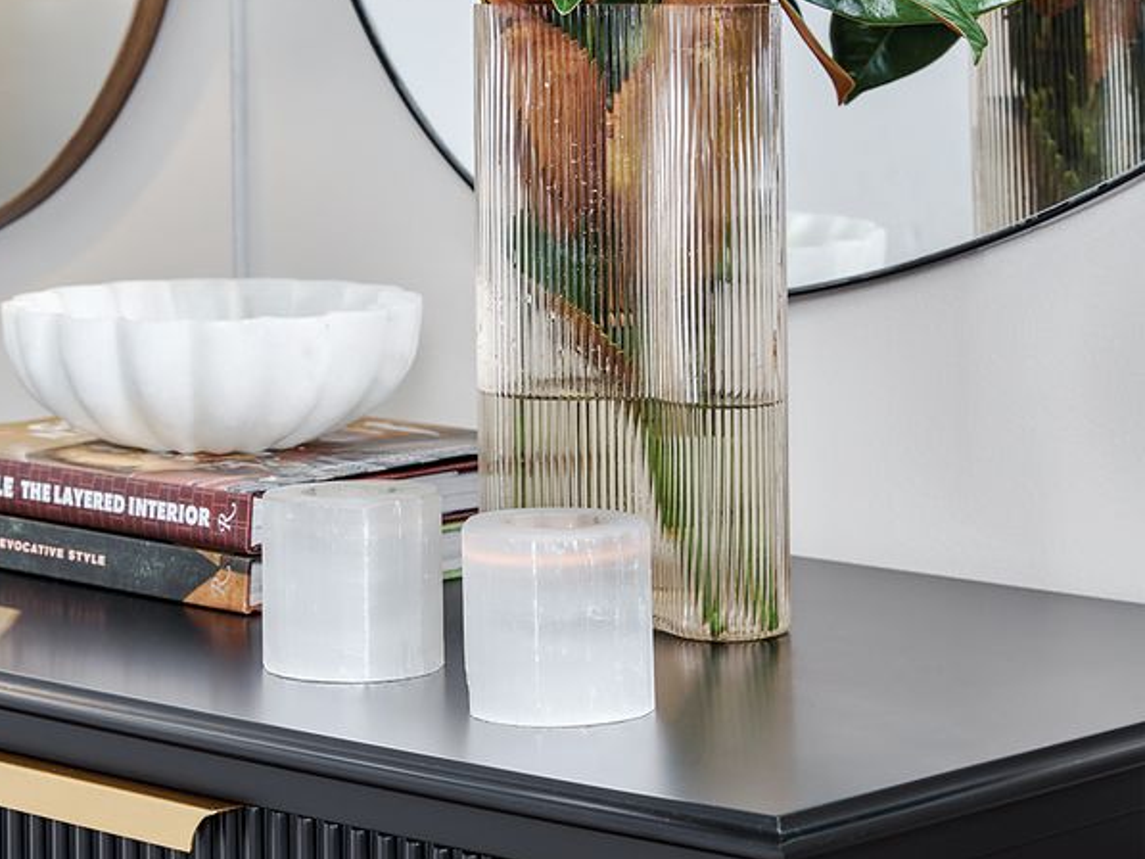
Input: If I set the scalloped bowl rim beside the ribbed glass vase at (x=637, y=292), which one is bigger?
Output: ribbed glass vase
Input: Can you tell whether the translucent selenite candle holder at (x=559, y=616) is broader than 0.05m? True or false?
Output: true
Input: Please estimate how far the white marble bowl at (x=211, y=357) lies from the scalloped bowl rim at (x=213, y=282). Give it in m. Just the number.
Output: 0.20
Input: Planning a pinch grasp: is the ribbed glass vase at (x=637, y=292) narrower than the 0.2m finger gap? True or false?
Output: true
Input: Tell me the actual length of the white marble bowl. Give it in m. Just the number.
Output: 0.19
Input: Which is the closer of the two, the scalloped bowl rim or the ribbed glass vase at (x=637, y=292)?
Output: ribbed glass vase
